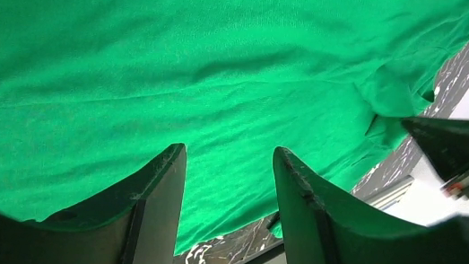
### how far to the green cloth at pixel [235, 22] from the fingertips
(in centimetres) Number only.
9.9

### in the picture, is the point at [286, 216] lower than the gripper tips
yes

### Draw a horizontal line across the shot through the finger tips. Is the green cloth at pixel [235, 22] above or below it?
above

